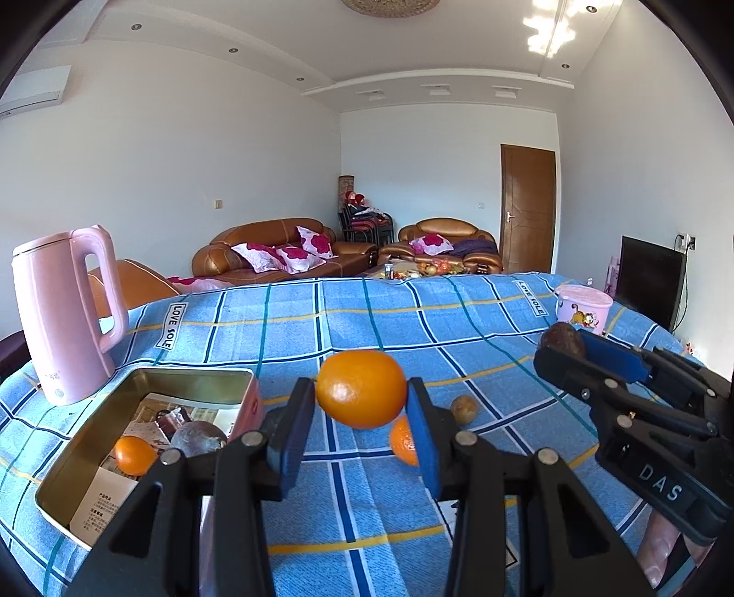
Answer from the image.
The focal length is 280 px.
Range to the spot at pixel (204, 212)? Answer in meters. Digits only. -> 2.26
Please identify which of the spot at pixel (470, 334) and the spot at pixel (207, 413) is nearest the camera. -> spot at pixel (207, 413)
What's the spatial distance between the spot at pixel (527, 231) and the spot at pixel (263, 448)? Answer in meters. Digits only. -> 4.59
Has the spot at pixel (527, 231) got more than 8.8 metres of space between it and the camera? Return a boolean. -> false
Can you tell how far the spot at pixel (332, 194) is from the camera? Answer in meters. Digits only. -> 4.21
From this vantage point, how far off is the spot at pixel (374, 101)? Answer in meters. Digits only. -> 3.53
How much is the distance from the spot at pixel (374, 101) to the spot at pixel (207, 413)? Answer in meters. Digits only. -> 4.80
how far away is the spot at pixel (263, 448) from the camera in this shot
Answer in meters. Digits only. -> 0.07
